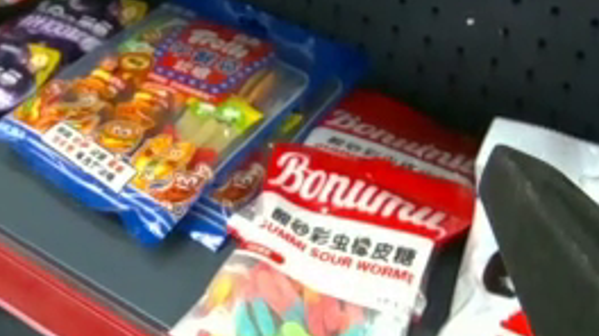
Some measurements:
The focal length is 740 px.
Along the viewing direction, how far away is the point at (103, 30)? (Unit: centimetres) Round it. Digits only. 62
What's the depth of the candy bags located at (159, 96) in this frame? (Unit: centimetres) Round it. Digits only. 53
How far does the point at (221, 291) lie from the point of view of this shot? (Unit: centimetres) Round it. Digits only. 43
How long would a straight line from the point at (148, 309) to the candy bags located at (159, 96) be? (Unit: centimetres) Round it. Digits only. 16
